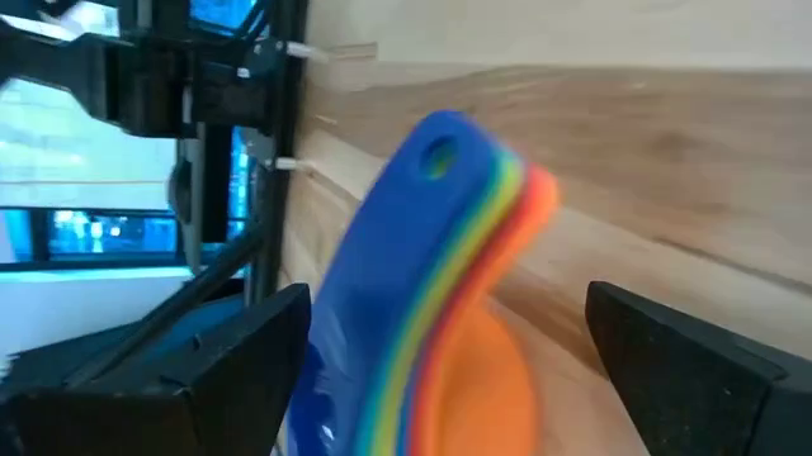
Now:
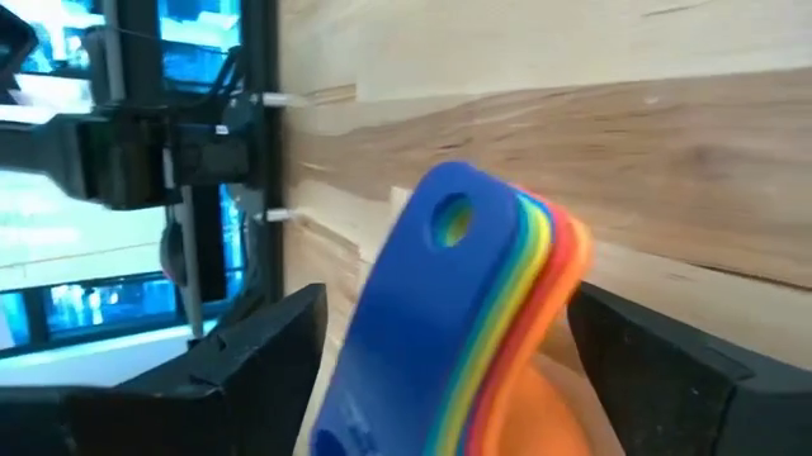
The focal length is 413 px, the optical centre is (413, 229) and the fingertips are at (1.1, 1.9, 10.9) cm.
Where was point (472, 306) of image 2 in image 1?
[438, 238]
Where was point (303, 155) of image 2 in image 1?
[319, 108]
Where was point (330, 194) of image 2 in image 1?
[339, 148]
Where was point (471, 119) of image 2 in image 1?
[477, 88]
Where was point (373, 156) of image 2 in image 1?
[385, 115]
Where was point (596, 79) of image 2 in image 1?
[592, 61]
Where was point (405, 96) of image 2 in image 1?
[420, 61]
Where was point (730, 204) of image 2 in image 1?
[687, 186]
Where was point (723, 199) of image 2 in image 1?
[683, 181]
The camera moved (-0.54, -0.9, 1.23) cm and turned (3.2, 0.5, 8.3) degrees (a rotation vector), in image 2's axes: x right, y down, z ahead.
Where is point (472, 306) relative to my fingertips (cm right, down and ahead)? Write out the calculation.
Match in image 1: (438, 238)
Lens distortion: small
Without the rotation = (438, 238) rotated by (-3.2, -0.5, -8.3) degrees = (437, 258)
Shift in y = 258 - 306 = -48 px
Pixels from centre = 258 - 229 = 29 px
Depth = (focal length × move down - pixels from centre × move ahead) / shift = (413 × (-0.9) - 29 × 1.23) / (-48) = (-371.7 - 35.67) / (-48) = -407.37 / (-48) = 8.5 cm
Right of the camera = (x - centre x) × depth / focal length = (472 - 413) × 8.5 / 413 = 1.2 cm
Down from the camera = (y - centre y) × depth / focal length = (306 - 229) × 8.5 / 413 = 1.6 cm
From the fingertips = (right, down, depth) - fingertips = (1.2, 1.6, 8.5) - (1.1, 1.9, 10.9) = (0.1, -0.3, -2.4) cm
Between the fingers? maybe
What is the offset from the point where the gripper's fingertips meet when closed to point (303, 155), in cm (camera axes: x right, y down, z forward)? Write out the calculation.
Match in image 1: (319, 108)
Lens distortion: small
Without the rotation = (319, 108) rotated by (-3.2, -0.5, -8.3) degrees = (302, 147)
Shift in y = 147 - 155 = -8 px, too small to triangulate
Estimated depth ≈ 34.0 cm
Right of the camera = (x - centre x) × depth / focal length = (303 - 413) × 34.0 / 413 = -9.1 cm
Down from the camera = (y - centre y) × depth / focal length = (155 - 229) × 34.0 / 413 = -6.1 cm
From the fingertips = (right, down, depth) - fingertips = (-9.1, -6.1, 34.0) - (1.1, 1.9, 10.9) = (-10.2, -8.0, 23.1) cm
Between the fingers? no
